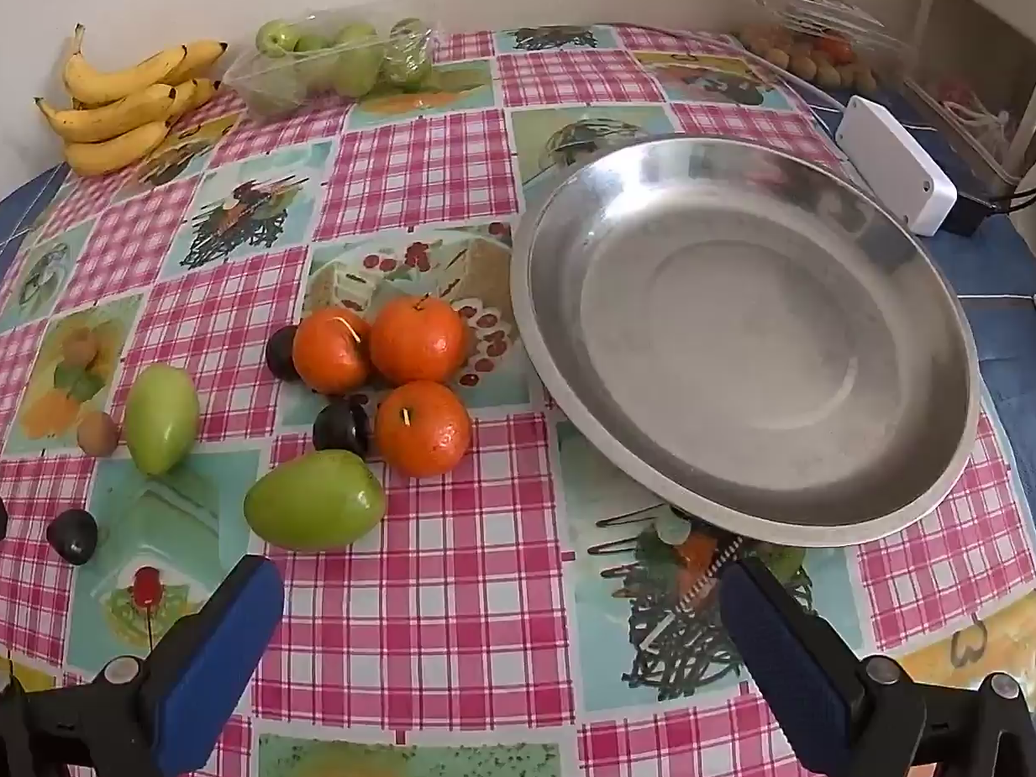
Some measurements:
[request] Tell me the width of the green fruit @ column 320, row 501 in the real world.
[reply] roughly 34 mm
[request] I'm wondering how far the metal tray @ column 749, row 338 is from the green fruit @ column 320, row 501.
[reply] roughly 196 mm
